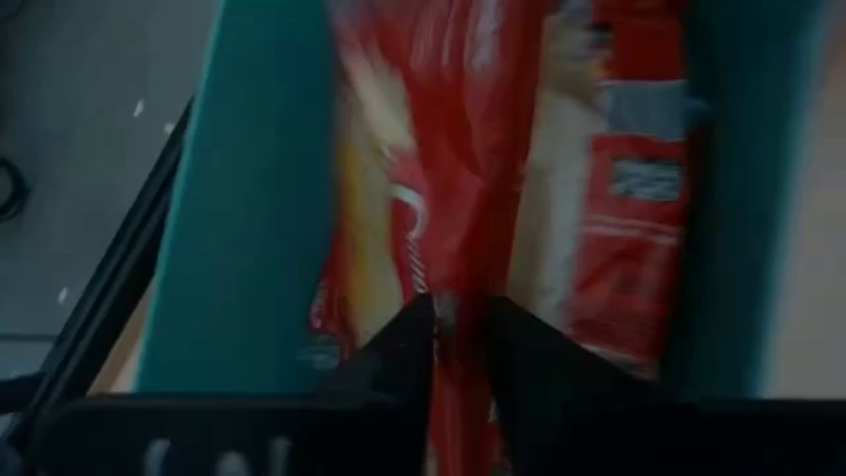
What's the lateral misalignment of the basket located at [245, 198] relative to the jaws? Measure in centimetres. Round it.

left: 8 centimetres

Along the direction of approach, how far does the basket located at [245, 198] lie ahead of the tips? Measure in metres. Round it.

about 0.06 metres

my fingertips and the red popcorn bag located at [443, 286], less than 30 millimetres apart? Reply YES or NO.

YES

